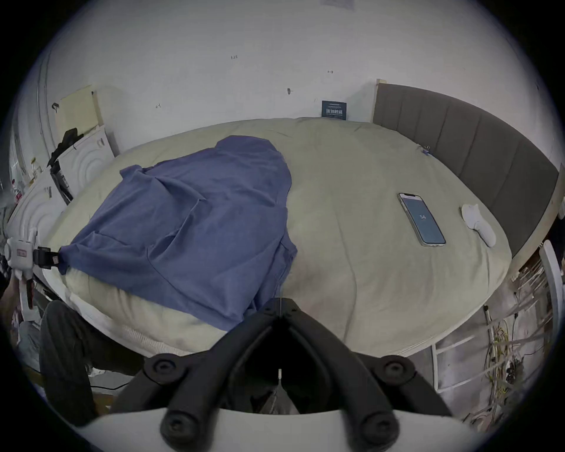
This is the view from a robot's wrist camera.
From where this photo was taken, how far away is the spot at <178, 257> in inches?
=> 8.6
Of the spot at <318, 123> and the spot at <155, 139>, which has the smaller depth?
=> spot at <318, 123>
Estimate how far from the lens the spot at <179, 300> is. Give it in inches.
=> 7.0
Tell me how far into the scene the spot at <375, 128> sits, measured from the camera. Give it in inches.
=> 27.7
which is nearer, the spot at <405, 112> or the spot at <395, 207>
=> spot at <395, 207>
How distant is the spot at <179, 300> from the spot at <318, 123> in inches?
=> 35.4
